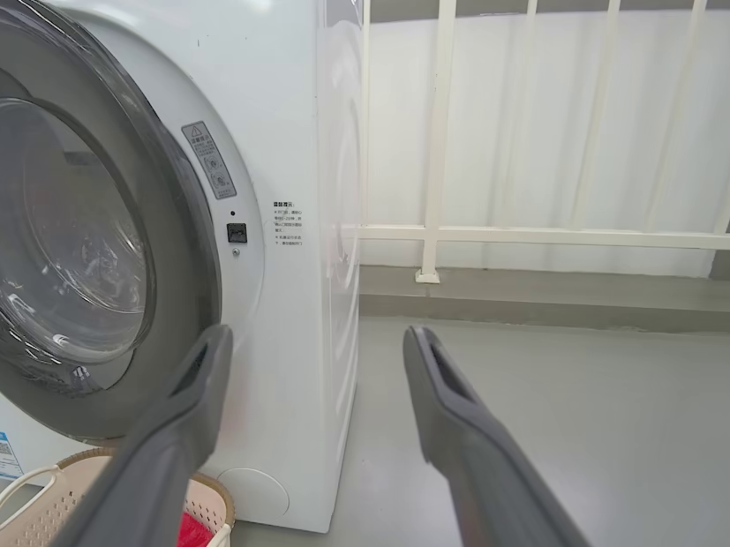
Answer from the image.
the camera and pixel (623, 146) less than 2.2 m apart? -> yes
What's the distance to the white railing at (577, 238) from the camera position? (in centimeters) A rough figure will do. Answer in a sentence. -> The estimated depth of the white railing at (577, 238) from the camera is 129 cm.
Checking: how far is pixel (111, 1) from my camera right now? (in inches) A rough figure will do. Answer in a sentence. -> In camera coordinates, pixel (111, 1) has a depth of 15 in.
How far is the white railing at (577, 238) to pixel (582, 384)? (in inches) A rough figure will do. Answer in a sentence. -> The Euclidean distance from the white railing at (577, 238) to pixel (582, 384) measures 18 in.
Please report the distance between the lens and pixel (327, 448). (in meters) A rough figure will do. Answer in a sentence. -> The range from the camera to pixel (327, 448) is 0.56 m.
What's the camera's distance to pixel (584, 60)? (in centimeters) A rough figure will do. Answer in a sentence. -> Pixel (584, 60) appears at a camera distance of 118 cm.
